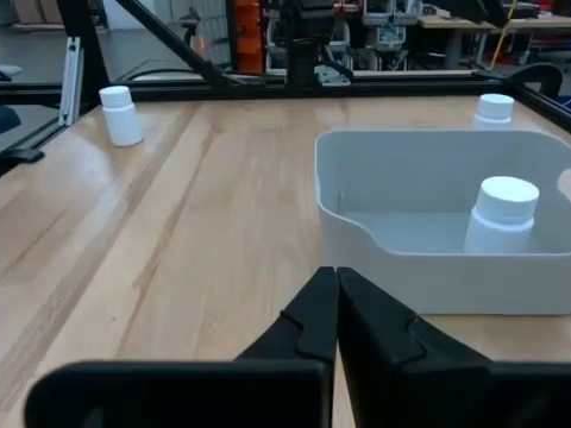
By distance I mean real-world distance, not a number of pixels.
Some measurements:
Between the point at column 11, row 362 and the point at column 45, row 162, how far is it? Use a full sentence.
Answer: The point at column 11, row 362 lies at a distance from the point at column 45, row 162 of about 29.3 centimetres.
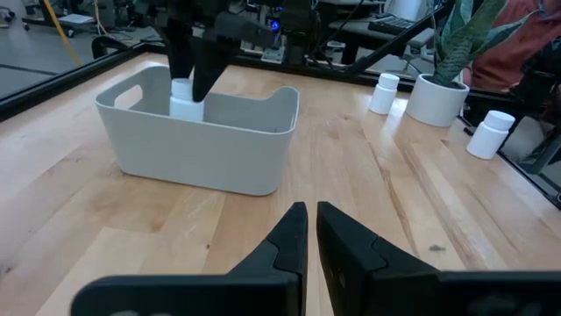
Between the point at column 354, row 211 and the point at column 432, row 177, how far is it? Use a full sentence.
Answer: The point at column 354, row 211 lies at a distance from the point at column 432, row 177 of about 15.6 centimetres.
